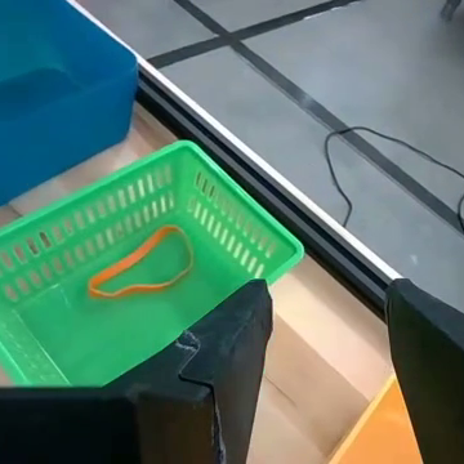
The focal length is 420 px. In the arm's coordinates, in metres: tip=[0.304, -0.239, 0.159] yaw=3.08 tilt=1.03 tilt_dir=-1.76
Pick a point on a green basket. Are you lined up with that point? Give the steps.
Green basket: pixel (66, 337)
Going straight down, the gripper lands at: (250, 433)
Error right in the picture ~ -0.111 m
Error up in the picture ~ 0.044 m
Picture right, in the arm's axes = (cos(yaw), sin(yaw)) = (cos(3.08), sin(3.08)) = (-0.998, 0.062)
Picture up, in the arm's axes = (-sin(yaw), cos(yaw)) = (-0.062, -0.998)
Move = error right * picture right + error up * picture up = -0.111 * (-0.998, 0.062) + 0.044 * (-0.062, -0.998) = (0.108, -0.051) m
Goal = tip + move = (0.304, -0.239) + (0.108, -0.051) = (0.412, -0.290) m
Distance to move = sqrt(0.108**2 + (-0.051)**2) = 0.119 m
Lined up (within 0.02 m)? 0.119 >= 0.02, so no
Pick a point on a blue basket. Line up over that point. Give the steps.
Blue basket: pixel (10, 76)
Going straight down, the gripper lands at: (250, 433)
Error right in the picture ~ -0.219 m
Error up in the picture ~ 0.255 m
Picture right, in the arm's axes = (cos(yaw), sin(yaw)) = (cos(3.08), sin(3.08)) = (-0.998, 0.062)
Picture up, in the arm's axes = (-sin(yaw), cos(yaw)) = (-0.062, -0.998)
Move = error right * picture right + error up * picture up = -0.219 * (-0.998, 0.062) + 0.255 * (-0.062, -0.998) = (0.203, -0.268) m
Goal = tip + move = (0.304, -0.239) + (0.203, -0.268) = (0.507, -0.507) m
Distance to move = sqrt(0.203**2 + (-0.268)**2) = 0.336 m
Already lined up (within 0.02 m)? 0.336 >= 0.02, so no
